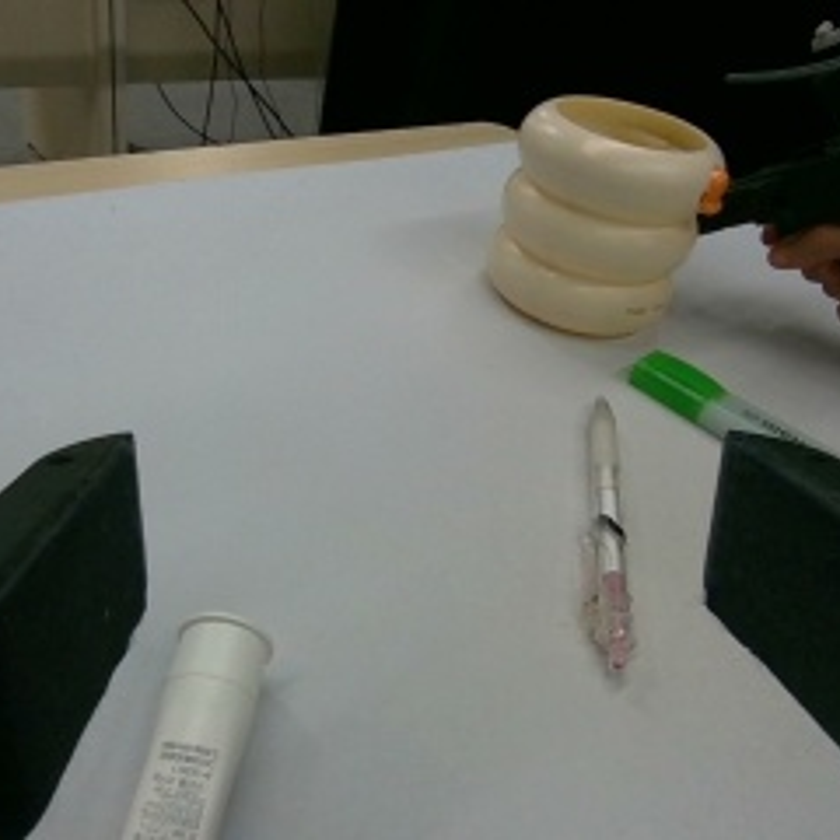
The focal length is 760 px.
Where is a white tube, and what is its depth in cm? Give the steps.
Location: (201, 740)
Edge pixels: (158, 721), (242, 745)
Apparent size = √((242 - 158)² + (745 - 721)²) = 87 px
Physical size ≈ 2.1 cm
Distance from the camera = focal length · physical size / apparent size = 760 · 2.1 / 87 = 18.3 cm
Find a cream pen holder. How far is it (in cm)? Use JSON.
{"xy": [610, 183], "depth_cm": 35.6}
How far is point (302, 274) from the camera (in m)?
0.404
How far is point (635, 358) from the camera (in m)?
0.393
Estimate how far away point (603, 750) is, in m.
0.215
